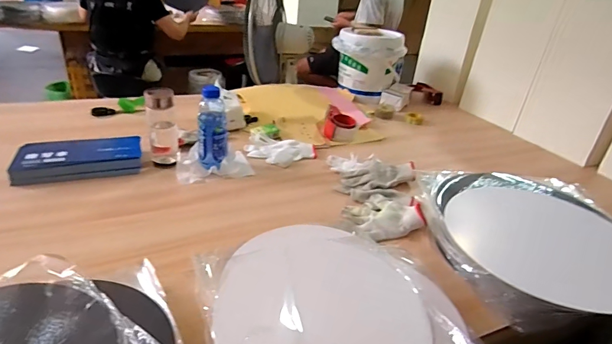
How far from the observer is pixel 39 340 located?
1.465 feet

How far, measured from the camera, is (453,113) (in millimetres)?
1523

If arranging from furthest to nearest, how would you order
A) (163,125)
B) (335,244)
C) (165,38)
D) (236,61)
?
(236,61) → (165,38) → (163,125) → (335,244)

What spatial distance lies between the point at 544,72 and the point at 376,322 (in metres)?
1.148

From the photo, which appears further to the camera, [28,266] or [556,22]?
[556,22]

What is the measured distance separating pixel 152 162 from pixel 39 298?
0.481 meters

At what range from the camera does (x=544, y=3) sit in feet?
4.074

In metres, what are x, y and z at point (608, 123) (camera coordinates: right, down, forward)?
(0.892, -0.144, 1.119)

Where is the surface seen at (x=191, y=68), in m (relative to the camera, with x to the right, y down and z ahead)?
(-0.769, -0.694, 2.555)

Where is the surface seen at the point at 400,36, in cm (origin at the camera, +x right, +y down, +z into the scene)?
(36.1, -51.4, 144.4)

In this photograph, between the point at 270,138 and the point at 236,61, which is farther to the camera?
the point at 236,61

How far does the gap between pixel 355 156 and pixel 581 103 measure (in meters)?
0.748

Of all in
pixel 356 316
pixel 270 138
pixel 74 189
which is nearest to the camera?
pixel 356 316

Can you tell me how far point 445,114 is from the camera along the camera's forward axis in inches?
58.43

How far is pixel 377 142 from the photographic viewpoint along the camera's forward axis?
1204 millimetres

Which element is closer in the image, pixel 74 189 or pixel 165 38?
pixel 74 189

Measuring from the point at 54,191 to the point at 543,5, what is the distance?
1.504m

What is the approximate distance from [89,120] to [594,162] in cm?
153.4

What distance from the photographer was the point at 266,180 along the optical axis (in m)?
0.941

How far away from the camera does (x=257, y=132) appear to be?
111.0 cm

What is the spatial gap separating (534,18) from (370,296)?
119.4 centimetres

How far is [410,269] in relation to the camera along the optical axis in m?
0.637
